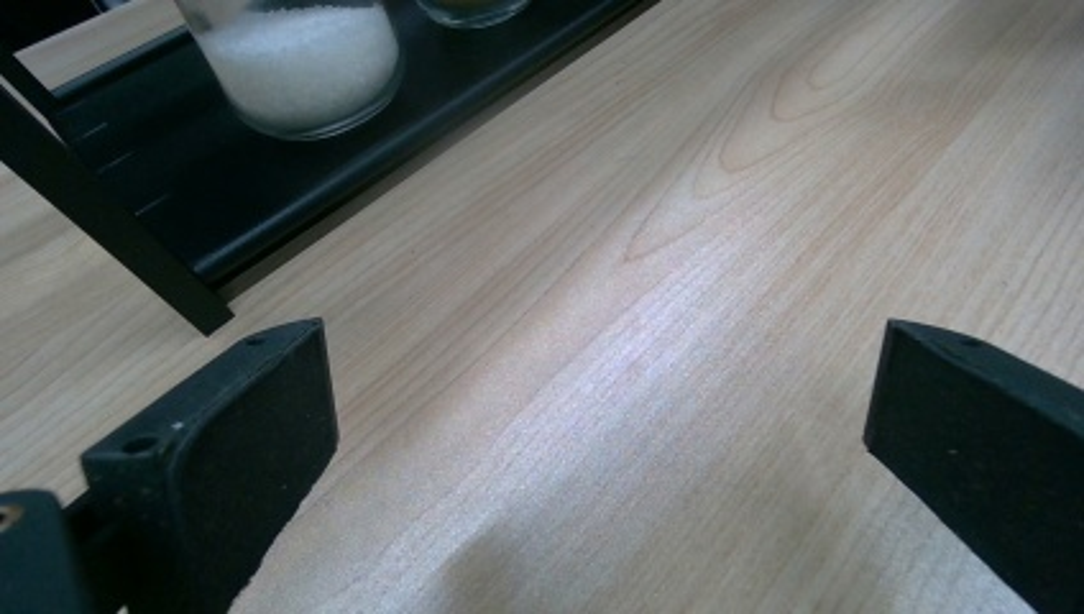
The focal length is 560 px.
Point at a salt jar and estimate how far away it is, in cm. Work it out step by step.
Position in the image: (302, 57)
Opposite edges: (213, 70), (400, 70)
Size in pixels = 400 − 213 = 187 px
Physical size ≈ 6.1 cm
Distance from the camera = focal length × physical size / size in pixels = 560 × 6.1 / 187 = 18.3 cm
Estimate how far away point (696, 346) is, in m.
0.133
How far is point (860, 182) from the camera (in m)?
0.155
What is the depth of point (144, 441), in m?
0.060
